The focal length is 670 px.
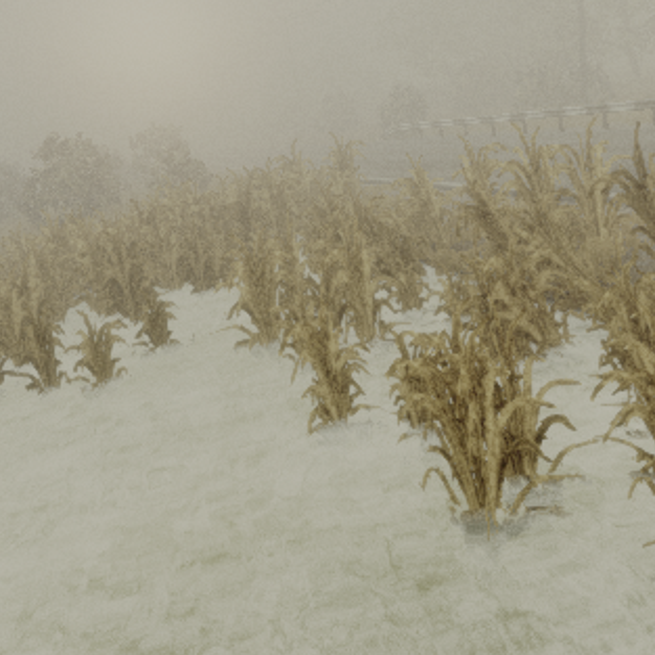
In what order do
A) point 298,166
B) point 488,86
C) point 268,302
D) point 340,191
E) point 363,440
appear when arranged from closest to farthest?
point 363,440 → point 268,302 → point 340,191 → point 298,166 → point 488,86

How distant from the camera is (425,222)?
11.2 meters

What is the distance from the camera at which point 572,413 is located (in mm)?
7309

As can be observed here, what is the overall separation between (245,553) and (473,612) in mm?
1942

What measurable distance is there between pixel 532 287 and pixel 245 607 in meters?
3.89

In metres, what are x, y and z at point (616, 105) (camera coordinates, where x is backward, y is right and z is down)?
(-20.86, 9.02, -7.05)

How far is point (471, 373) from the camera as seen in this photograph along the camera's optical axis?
4762mm

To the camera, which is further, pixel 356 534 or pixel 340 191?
pixel 340 191

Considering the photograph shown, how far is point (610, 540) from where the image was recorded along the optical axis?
18.1 ft

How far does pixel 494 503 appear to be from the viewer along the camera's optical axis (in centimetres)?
507

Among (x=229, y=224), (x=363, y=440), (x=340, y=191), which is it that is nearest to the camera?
(x=363, y=440)

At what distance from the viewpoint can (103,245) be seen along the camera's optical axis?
1195cm

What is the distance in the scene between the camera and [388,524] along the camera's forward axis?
614 cm

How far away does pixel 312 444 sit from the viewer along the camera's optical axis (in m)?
7.63

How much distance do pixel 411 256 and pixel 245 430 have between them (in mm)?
3592

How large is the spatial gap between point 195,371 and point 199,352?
68 cm

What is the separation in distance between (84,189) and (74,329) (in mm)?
14435

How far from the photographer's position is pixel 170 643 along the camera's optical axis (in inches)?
208

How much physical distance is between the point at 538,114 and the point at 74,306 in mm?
18688

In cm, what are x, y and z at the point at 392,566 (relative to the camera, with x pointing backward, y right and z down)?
(-566, 46, 174)

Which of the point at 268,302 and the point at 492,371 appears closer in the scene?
the point at 492,371

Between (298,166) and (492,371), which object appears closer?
(492,371)
